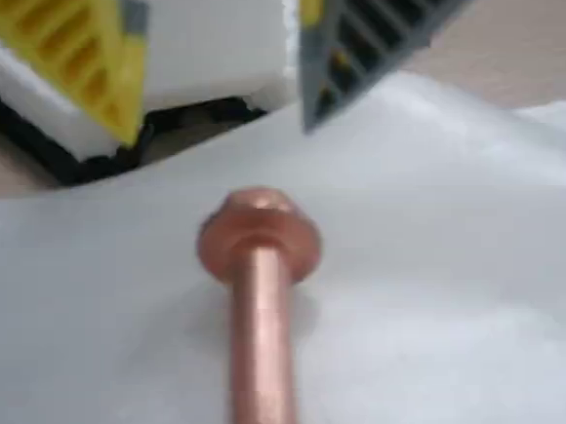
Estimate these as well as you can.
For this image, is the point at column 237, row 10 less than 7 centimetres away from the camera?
No
